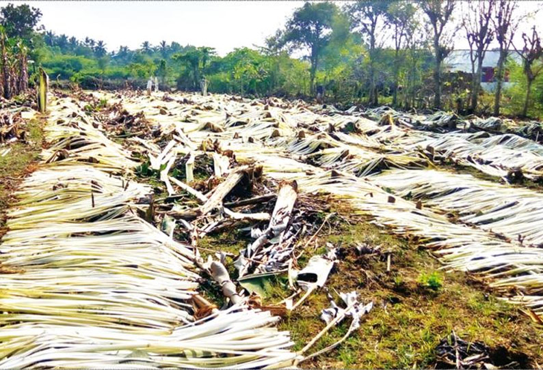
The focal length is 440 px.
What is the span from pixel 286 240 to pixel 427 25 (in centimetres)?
2139

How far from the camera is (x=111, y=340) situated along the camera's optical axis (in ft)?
6.90

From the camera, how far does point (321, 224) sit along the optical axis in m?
4.13

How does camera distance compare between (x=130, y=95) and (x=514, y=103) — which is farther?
(x=130, y=95)

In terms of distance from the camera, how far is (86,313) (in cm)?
235

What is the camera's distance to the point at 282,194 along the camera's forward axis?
439 cm

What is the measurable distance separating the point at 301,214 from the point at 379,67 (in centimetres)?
2164

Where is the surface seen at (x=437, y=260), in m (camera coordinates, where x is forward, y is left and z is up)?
(3.54, -1.32, -0.60)

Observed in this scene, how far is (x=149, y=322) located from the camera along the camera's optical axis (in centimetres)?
238

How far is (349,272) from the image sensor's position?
333 cm

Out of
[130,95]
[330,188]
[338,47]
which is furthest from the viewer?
[338,47]

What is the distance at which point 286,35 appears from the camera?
116 ft

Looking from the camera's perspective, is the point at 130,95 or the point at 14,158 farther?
the point at 130,95

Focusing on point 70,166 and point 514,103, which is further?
point 514,103

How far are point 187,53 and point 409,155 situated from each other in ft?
109

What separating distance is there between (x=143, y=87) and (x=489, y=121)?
30893mm

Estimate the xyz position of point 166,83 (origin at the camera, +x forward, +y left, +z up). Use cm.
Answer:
(3956, 936, 905)

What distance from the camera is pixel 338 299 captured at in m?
2.97

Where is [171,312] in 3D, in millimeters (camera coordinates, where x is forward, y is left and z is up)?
(2492, 563, -720)

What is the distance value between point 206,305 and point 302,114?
44.0ft

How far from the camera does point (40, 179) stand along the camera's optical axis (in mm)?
5074

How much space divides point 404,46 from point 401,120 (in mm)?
11783

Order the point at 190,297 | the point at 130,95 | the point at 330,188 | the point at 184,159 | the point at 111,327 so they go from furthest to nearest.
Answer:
the point at 130,95, the point at 184,159, the point at 330,188, the point at 190,297, the point at 111,327
